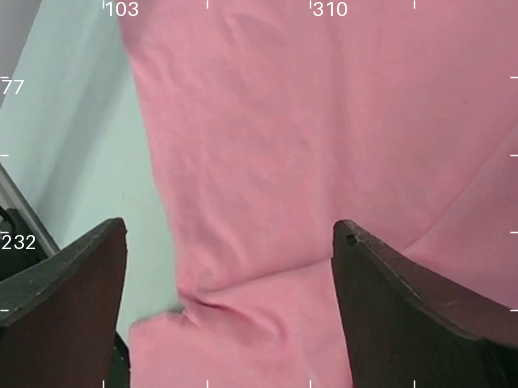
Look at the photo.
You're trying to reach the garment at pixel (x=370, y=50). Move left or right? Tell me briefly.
Right, no doubt.
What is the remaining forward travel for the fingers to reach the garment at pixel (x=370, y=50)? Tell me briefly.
Roughly 0.168 m ahead of the tips.
